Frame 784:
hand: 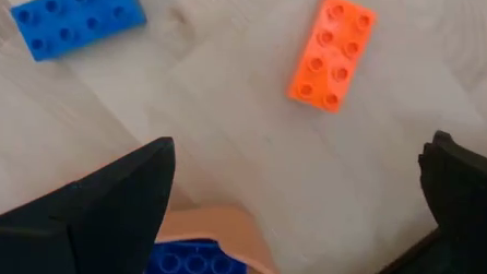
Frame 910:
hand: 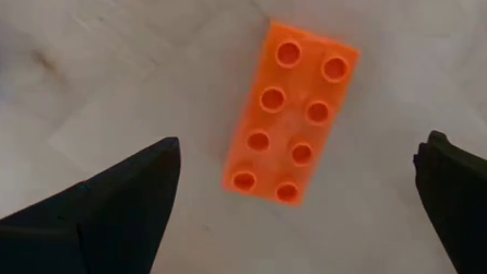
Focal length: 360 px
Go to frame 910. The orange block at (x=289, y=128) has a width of 2.9 cm.
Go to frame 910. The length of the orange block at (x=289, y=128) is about 5.9 cm.
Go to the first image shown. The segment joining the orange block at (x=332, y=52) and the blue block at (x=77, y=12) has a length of 14.1 cm.
